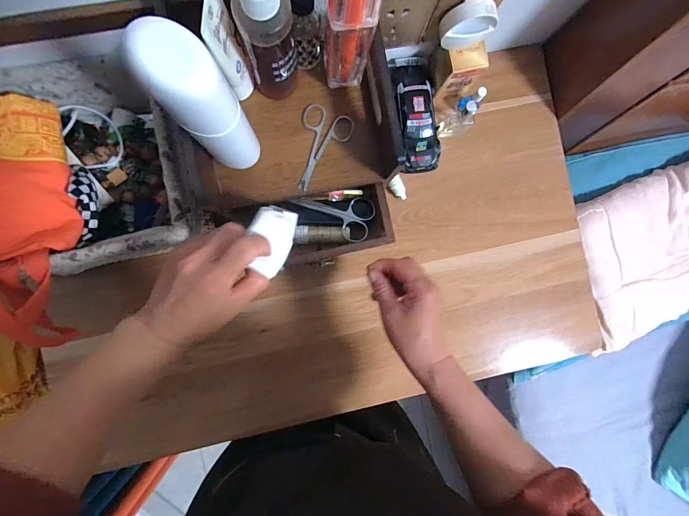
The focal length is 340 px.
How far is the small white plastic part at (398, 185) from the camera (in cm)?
49.3
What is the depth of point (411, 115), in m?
0.471
